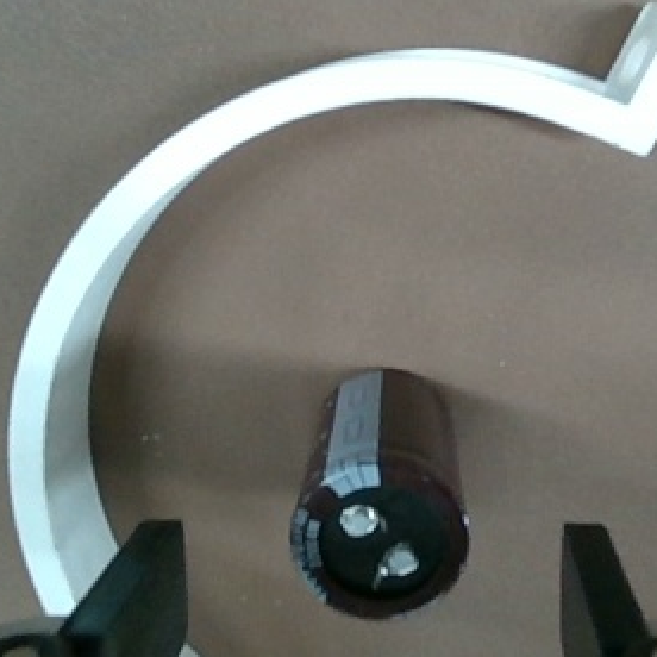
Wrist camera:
Q: Would pushing the white C-shaped clamp to the right, as seen from the camera, move it toward the capacitor?
A: yes
Q: If your eyes travel down the frame, which of the capacitor or the white C-shaped clamp is the final one they meet?
A: the capacitor
Q: A speaker who always confuses left and right asks for 'the left one' of the white C-shaped clamp and the capacitor in this picture. Which do they actually want, the capacitor or the white C-shaped clamp?
A: the capacitor
